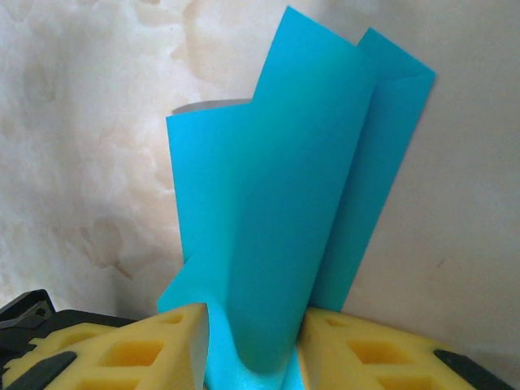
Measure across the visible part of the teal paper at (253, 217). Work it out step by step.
Actual span ≈ 9.5 cm
Opposite edges: (209, 345), (320, 26)
Span in the image = sqrt((320 - 209)^2 + (345 - 26)^2) = 338 px
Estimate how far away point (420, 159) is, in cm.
6.6
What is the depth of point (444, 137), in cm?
6.3
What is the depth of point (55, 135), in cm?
16.1
